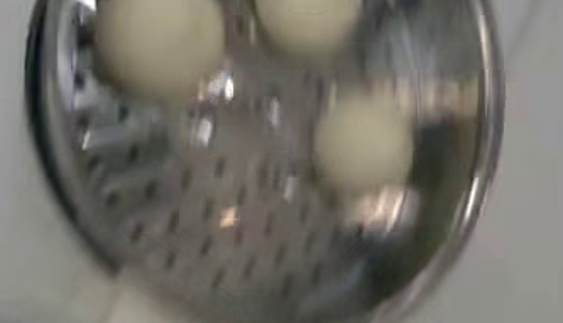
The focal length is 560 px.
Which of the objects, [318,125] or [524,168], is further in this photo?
[524,168]

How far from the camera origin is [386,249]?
39.3 centimetres

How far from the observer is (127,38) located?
30.2 cm

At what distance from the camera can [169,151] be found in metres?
0.345

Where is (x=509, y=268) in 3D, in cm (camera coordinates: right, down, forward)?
(23.4, 11.1, 58.2)

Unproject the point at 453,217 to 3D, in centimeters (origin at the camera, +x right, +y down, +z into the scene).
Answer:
(11.4, 3.8, 37.9)

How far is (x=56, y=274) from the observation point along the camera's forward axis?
43.7 centimetres

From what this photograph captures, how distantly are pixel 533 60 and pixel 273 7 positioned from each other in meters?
0.447

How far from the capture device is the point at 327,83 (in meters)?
0.409

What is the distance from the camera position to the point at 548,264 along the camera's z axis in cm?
61.3

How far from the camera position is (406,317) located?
549 millimetres

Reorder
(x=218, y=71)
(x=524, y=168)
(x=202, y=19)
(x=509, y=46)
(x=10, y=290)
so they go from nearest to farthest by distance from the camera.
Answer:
(x=202, y=19) → (x=218, y=71) → (x=10, y=290) → (x=524, y=168) → (x=509, y=46)

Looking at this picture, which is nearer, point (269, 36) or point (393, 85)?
point (269, 36)

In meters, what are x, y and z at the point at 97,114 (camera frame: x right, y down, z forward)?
(-0.108, -0.027, 0.323)

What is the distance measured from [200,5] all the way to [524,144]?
0.434 metres

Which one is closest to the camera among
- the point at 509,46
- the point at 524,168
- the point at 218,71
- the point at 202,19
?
the point at 202,19

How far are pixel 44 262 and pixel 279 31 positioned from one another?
25.9 centimetres

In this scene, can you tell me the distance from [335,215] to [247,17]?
0.149 metres

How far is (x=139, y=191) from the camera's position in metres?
0.333

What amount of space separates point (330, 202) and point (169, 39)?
16.6 centimetres

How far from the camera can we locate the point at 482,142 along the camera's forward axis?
396mm

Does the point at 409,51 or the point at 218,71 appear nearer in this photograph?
the point at 218,71

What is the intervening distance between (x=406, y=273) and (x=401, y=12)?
19.0cm
